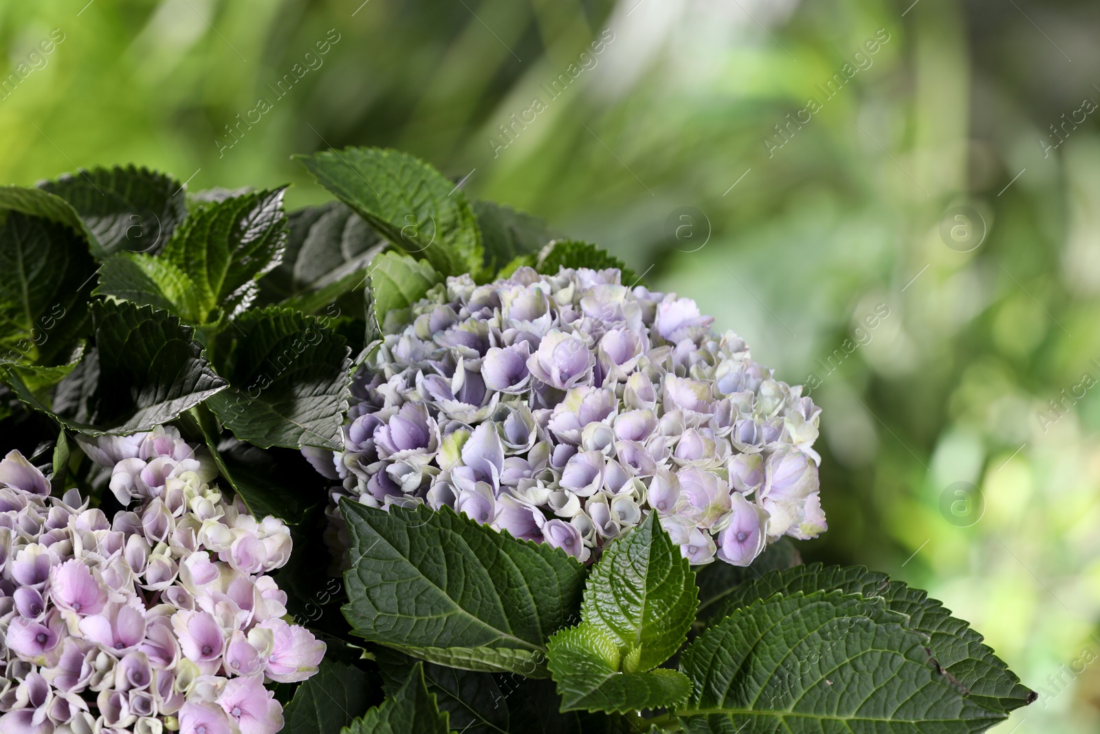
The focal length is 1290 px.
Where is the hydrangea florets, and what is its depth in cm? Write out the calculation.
Location: (580, 422)
Edge pixels: (355, 386), (817, 457)
Size in the image = sqrt((817 - 355)**2 + (457 - 386)**2) = 467 px
Real size ~ 15.0 cm
Distance = focal length * real size / size in the image = 1290 * 15.0 / 467 = 41.4 cm
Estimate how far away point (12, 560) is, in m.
0.370
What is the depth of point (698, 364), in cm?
43.3
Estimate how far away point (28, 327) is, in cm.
46.4
